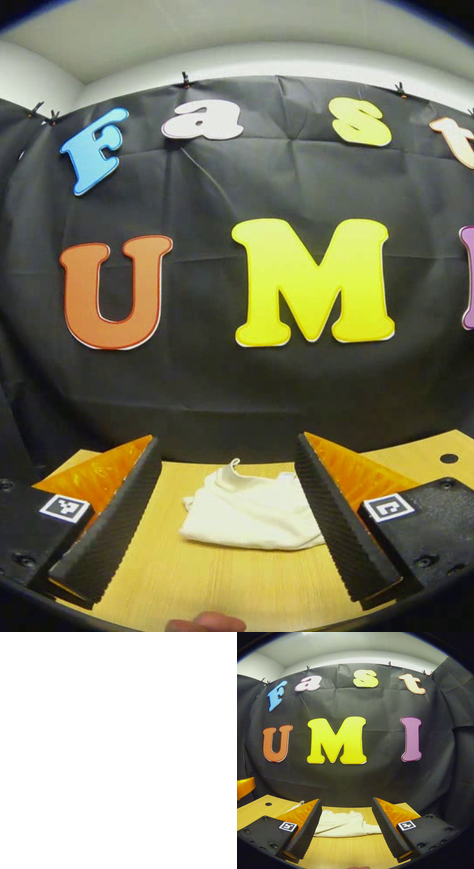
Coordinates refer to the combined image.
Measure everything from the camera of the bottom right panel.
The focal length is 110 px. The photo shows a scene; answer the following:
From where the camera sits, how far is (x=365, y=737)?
24.82 inches

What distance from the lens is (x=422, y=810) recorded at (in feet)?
2.040

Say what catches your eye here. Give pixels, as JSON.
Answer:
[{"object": "wooden table", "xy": [340, 855]}]

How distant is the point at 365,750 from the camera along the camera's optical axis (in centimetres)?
62.7

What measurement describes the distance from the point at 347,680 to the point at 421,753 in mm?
817

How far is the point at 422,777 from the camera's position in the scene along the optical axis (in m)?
0.623

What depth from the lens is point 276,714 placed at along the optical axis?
64.4cm

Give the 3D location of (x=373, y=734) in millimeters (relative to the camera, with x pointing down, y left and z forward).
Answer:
(-109, -107, 631)

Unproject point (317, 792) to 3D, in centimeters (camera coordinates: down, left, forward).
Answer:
(31.4, 24.8, 62.3)

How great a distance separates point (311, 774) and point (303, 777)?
0.212ft

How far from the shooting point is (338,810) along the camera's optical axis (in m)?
0.602

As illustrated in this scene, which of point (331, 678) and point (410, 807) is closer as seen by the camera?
point (410, 807)

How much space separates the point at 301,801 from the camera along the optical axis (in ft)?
2.014

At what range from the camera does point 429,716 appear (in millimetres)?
640

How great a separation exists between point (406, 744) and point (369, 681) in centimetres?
63.1

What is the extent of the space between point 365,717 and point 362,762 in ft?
1.051
